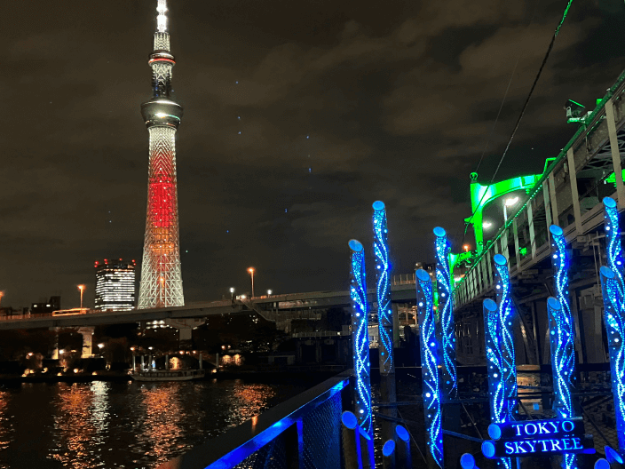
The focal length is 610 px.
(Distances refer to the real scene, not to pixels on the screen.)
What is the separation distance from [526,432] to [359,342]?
352 centimetres

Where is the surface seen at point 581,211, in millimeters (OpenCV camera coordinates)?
(6348, -535, 14241)

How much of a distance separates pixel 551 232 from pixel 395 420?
18.9ft

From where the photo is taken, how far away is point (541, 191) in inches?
705

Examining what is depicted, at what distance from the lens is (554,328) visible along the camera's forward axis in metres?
12.2

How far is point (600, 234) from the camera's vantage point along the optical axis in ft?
41.1

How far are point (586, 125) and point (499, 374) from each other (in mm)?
5321

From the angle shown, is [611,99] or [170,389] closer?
[611,99]

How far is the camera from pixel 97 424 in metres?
49.3

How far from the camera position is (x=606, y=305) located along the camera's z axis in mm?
11267

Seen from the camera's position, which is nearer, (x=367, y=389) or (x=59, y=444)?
(x=367, y=389)

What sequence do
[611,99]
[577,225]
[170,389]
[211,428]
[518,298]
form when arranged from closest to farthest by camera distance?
[611,99] → [577,225] → [518,298] → [211,428] → [170,389]

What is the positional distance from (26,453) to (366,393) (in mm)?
34443

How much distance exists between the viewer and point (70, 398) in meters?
72.6

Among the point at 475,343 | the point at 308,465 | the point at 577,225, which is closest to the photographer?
the point at 308,465

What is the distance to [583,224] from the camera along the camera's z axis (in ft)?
41.8

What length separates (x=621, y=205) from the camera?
1028 centimetres

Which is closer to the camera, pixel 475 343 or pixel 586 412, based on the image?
pixel 586 412

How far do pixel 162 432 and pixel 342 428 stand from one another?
35.9 metres

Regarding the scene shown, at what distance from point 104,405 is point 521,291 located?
4971 centimetres

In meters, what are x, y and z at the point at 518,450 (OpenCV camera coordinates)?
(3.56, 3.73, 10.47)

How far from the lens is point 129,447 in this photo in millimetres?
39145

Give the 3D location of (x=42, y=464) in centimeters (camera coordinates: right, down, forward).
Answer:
(-1549, 1316, 3563)
